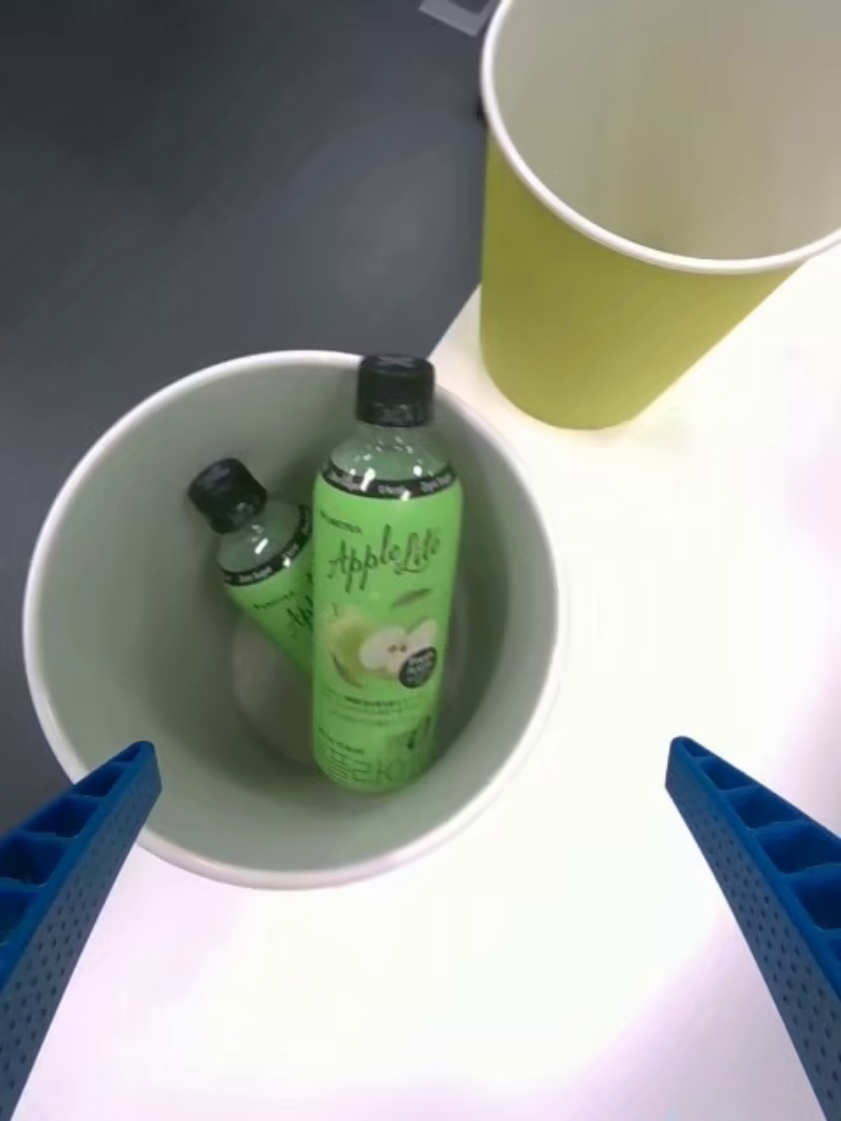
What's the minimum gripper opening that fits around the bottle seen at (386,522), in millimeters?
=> ~60 millimeters
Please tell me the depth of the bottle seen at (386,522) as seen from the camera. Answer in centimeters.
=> ~26.8 centimeters
